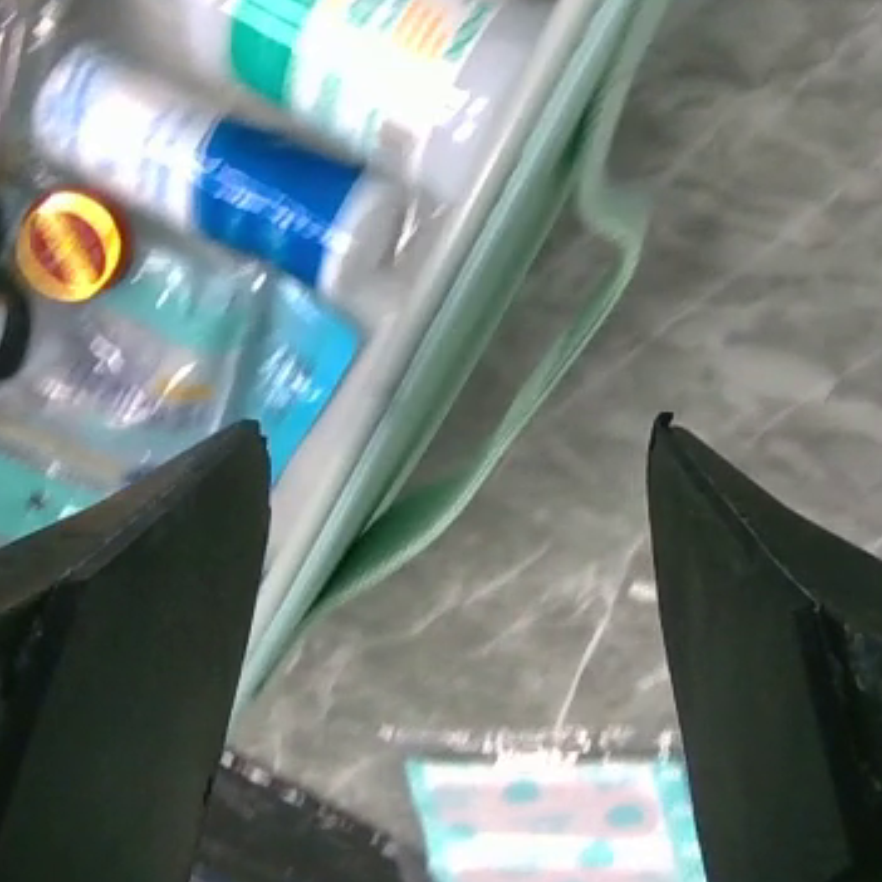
Looking at this picture, how long is the blue-labelled bottle at pixel 224,179 in inches? Number only.

3.5

What does the blue-labelled bottle at pixel 224,179 measure across in inches? Number only.

1.1

Estimate depth: the blue-labelled bottle at pixel 224,179. (in inches) Number only.

8.4

